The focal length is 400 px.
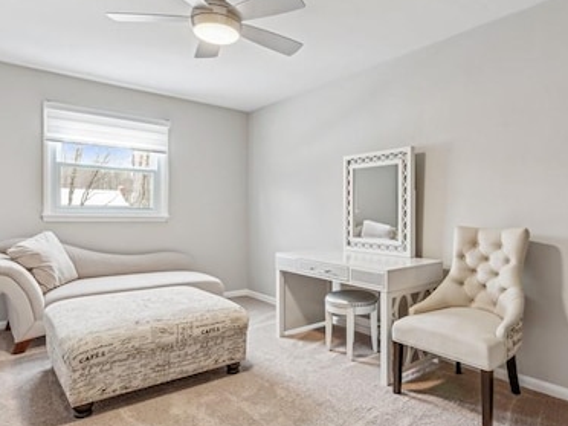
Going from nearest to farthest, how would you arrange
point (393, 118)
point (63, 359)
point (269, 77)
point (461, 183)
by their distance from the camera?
point (63, 359), point (461, 183), point (393, 118), point (269, 77)

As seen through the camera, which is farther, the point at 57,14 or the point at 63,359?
the point at 57,14

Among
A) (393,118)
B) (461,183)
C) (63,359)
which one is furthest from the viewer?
(393,118)

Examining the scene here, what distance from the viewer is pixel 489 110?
2636 mm

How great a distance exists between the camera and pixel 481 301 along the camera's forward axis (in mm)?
2445

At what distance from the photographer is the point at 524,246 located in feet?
7.40

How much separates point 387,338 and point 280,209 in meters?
2.47

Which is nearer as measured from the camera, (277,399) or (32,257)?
(277,399)

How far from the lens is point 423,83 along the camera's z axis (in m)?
3.09

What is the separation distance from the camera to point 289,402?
7.71 feet

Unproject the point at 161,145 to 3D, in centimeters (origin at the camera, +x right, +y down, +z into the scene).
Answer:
(-135, -76, 474)

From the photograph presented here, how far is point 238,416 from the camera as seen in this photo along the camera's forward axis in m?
2.22

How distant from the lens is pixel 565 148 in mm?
2231

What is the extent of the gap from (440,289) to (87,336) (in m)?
2.11

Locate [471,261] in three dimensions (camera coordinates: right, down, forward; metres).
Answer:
(1.25, 0.33, 2.54)

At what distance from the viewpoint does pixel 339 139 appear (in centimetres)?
390

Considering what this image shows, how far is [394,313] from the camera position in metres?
2.63

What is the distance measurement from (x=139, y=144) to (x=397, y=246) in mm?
3029

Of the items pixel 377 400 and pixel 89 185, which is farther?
pixel 89 185

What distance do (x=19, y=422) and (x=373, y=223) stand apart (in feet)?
8.68

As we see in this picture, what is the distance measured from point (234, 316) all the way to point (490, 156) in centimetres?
206

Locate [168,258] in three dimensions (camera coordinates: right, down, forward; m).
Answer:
(-1.23, 0.50, 4.59)

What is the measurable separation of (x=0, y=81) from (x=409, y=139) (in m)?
3.68
